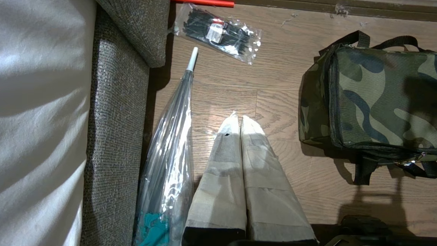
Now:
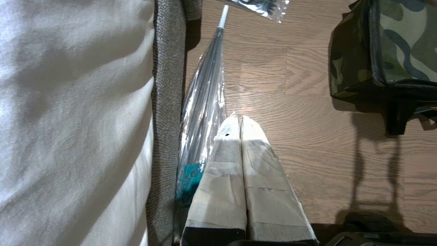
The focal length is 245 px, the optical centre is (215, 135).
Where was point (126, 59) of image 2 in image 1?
[28, 178]
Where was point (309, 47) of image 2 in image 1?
[279, 90]
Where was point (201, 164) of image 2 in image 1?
[161, 213]
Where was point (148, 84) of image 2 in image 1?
[73, 175]
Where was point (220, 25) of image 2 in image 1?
[189, 67]
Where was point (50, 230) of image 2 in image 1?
out of view
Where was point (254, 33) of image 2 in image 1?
[224, 75]
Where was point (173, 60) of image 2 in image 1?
[122, 123]
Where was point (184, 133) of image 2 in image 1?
[147, 179]
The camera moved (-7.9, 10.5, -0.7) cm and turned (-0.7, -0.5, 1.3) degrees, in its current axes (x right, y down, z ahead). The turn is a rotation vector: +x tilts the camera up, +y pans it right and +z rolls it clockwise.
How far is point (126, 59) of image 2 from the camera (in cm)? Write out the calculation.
Same point in image 1: (28, 178)
Lens distortion: small
With the camera's turn undone = (28, 178) rotated by (0.7, 0.5, -1.3) degrees = (33, 179)
Parallax in y = 179 - 59 = 120 px
Pixels from centre = 179 - 135 = 44 px
Depth = (focal length · move down - pixels from centre · move ahead) / parallax = (245 · 10.5 - 44 · (-0.7)) / 120 = (2572.5 - (-30.8)) / 120 = 2603.3 / 120 = 21.7 cm
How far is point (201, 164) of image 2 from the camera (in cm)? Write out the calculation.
Same point in image 1: (161, 213)
Lens distortion: small
With the camera's turn undone = (161, 213) rotated by (0.7, 0.5, -1.3) degrees = (165, 211)
Parallax in y = 211 - 164 = 47 px
Pixels from centre = 211 - 135 = 76 px
Depth = (focal length · move down - pixels from centre · move ahead) / parallax = (245 · 10.5 - 76 · (-0.7)) / 47 = (2572.5 - (-53.2)) / 47 = 2625.7 / 47 = 55.9 cm
